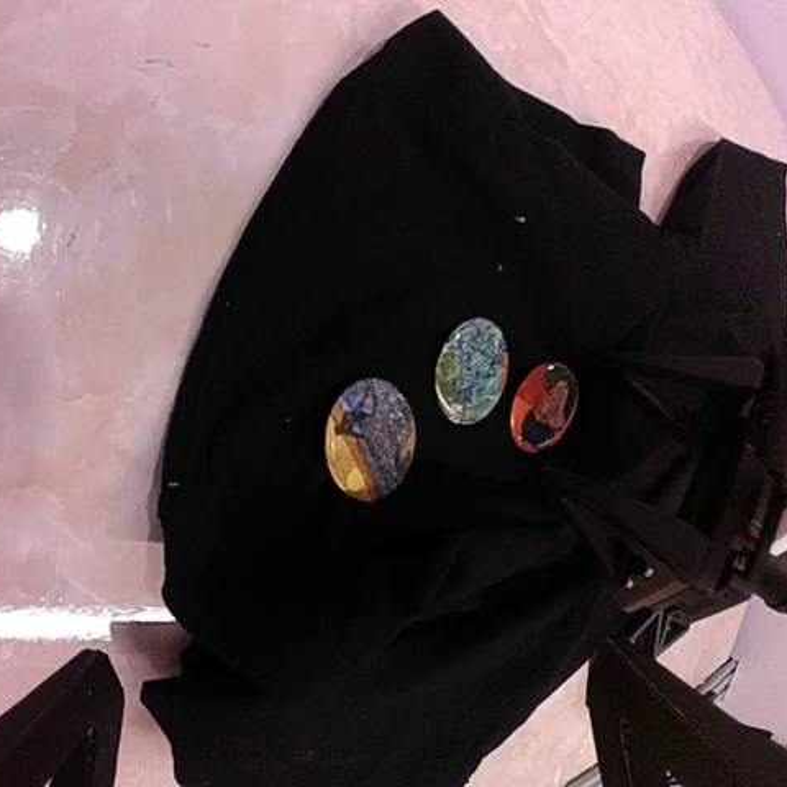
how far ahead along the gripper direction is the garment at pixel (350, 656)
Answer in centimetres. 5.2
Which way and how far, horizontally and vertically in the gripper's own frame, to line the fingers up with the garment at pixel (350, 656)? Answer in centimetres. right by 0.2, down by 5.7
